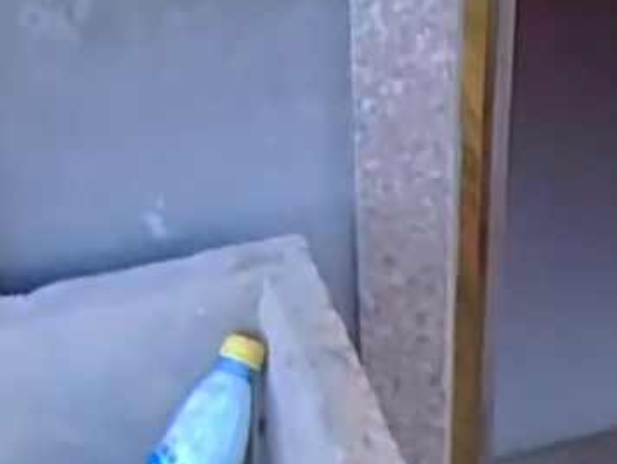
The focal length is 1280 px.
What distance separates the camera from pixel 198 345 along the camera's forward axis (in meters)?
0.889

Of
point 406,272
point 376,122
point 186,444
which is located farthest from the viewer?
point 406,272

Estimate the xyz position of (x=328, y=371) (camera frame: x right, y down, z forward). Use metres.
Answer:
(0.013, 0.086, 0.793)

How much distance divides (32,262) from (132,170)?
96 mm

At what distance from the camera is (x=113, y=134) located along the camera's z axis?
0.879 meters

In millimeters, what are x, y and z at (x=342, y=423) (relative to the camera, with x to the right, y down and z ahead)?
(20, 115, 765)

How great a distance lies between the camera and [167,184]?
0.910m

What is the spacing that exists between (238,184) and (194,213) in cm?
3.8

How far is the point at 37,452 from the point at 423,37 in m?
0.398

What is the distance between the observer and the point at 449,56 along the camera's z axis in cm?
92.5

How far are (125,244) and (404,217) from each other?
0.719ft

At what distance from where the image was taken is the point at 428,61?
92.4 centimetres

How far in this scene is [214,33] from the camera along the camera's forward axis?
857mm

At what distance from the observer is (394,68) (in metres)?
0.921

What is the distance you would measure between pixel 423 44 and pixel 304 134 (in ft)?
0.357

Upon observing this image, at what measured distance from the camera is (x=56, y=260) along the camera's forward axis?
0.915 m

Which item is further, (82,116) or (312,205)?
(312,205)

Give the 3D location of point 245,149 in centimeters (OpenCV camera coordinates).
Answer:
(-4.4, -5.8, 91.5)

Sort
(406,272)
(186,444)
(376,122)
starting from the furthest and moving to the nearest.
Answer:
(406,272) > (376,122) > (186,444)

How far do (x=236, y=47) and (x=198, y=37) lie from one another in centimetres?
2.8

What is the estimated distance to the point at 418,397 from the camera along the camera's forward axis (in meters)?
1.120

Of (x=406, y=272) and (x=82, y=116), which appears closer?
(x=82, y=116)

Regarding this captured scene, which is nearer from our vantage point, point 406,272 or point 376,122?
point 376,122
